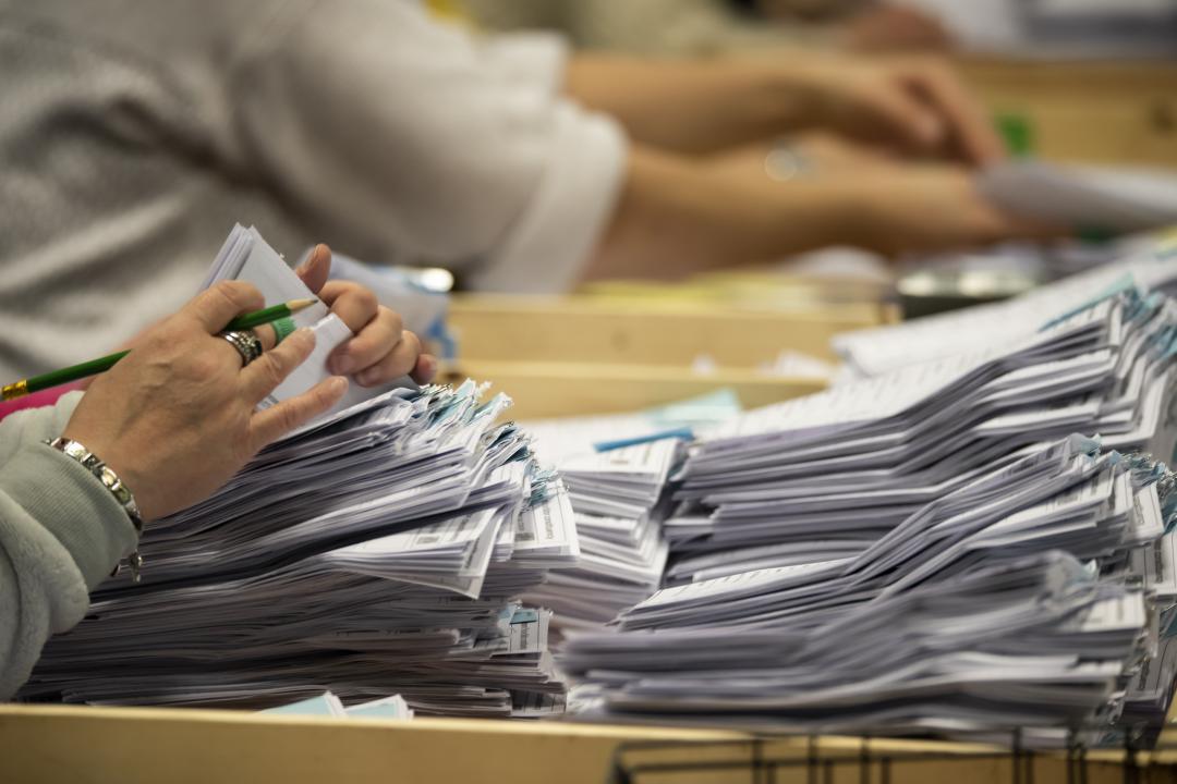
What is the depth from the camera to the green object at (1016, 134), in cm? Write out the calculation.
Edges: (1016, 113), (1016, 155)
True size across the line of sight ≈ 6.9 cm
Apparent size = 155 - 113 = 42 px
Focal length ≈ 3240 px
Depth = focal length × true size / apparent size = 3240 × 6.9 / 42 = 532.3 cm
